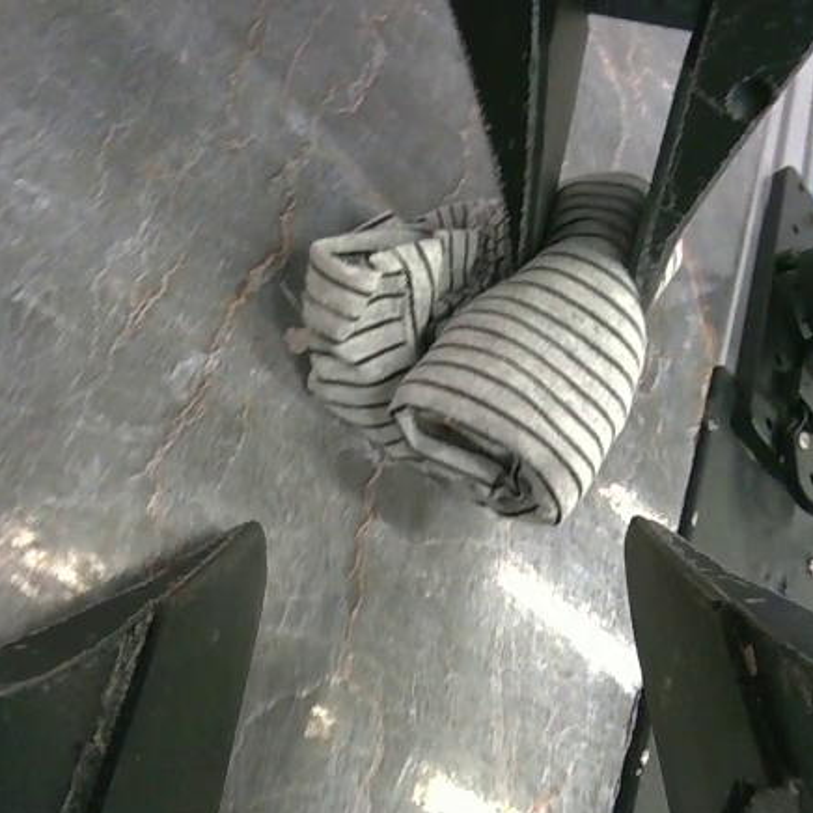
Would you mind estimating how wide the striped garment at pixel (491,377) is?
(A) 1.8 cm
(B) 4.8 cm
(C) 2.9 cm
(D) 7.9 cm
(D) 7.9 cm
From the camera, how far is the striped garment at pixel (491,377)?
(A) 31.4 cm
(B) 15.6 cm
(B) 15.6 cm
